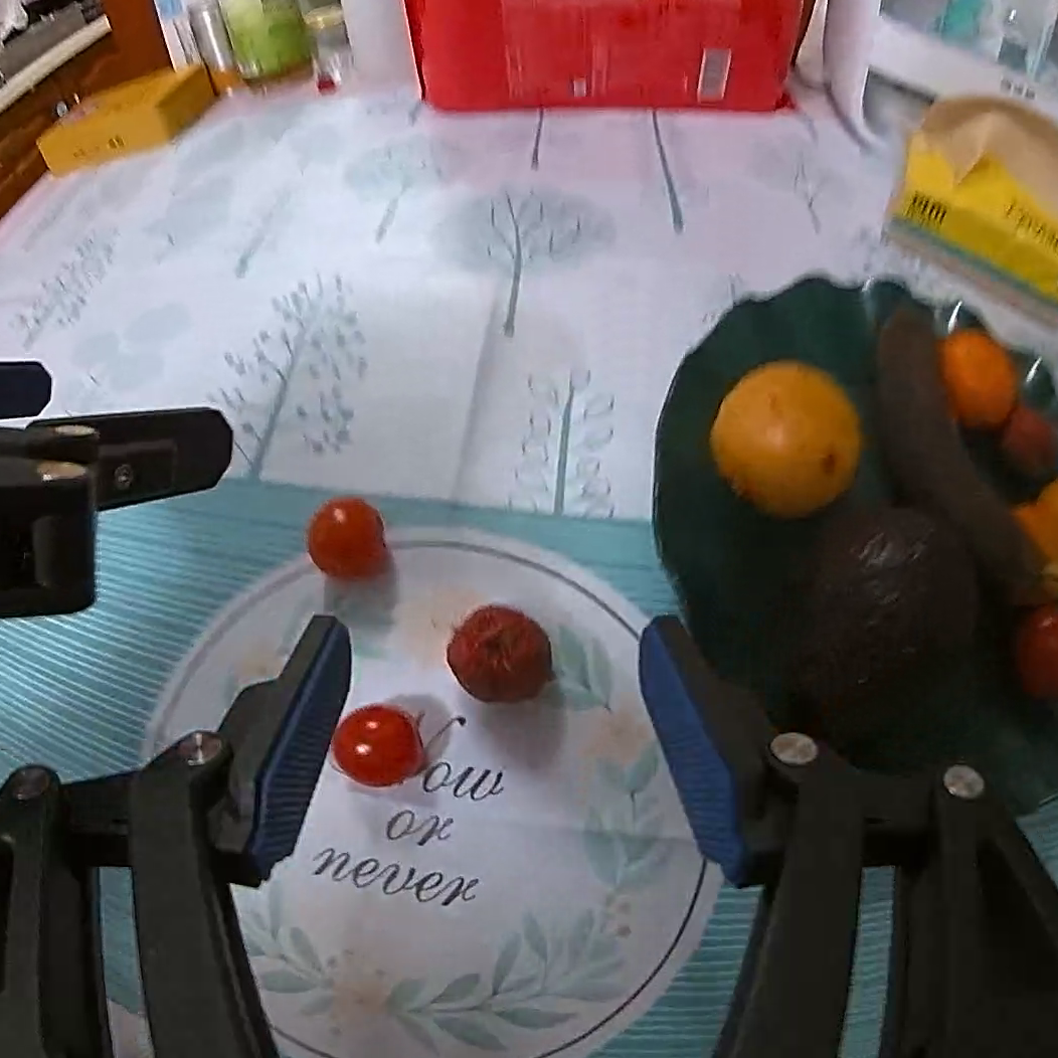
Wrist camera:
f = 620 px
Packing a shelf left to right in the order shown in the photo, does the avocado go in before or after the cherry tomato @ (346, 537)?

after

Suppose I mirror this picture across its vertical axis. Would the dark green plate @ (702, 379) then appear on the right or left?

left

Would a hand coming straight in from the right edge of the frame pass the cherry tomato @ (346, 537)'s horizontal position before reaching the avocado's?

no

